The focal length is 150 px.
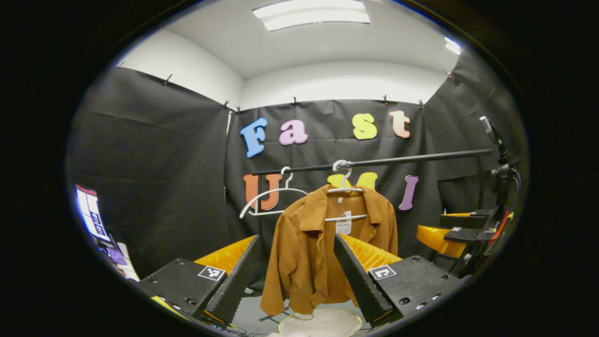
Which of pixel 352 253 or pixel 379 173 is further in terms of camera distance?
pixel 379 173

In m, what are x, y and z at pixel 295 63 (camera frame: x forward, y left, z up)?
(1.655, 0.102, 1.790)

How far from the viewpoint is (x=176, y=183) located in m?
0.69

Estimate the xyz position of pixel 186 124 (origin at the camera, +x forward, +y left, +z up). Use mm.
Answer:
(762, 796, 371)

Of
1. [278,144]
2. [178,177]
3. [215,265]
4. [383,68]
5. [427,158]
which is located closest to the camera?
[215,265]

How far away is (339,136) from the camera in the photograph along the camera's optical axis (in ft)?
3.33

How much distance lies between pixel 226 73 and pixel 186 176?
184.9 cm

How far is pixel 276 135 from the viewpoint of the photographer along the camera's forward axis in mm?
1112

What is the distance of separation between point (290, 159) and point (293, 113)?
0.44 m

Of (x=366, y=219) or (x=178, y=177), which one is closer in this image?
(x=366, y=219)

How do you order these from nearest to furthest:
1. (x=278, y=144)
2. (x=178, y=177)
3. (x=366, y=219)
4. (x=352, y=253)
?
(x=352, y=253), (x=366, y=219), (x=178, y=177), (x=278, y=144)

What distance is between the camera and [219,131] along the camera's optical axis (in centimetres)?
105.5

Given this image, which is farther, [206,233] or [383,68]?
[383,68]

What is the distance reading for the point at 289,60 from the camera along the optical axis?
159.4 centimetres

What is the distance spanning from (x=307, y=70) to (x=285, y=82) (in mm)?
370

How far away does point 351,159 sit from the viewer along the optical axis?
96.3 cm

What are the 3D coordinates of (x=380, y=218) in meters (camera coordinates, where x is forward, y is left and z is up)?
(0.372, -0.222, -0.153)

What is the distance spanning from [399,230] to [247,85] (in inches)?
107.06

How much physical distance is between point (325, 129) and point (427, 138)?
0.81 meters

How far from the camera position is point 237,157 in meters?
1.12

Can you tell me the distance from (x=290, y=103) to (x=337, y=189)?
3.443ft

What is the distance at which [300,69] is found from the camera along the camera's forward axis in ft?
5.46

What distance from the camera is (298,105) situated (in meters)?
1.14
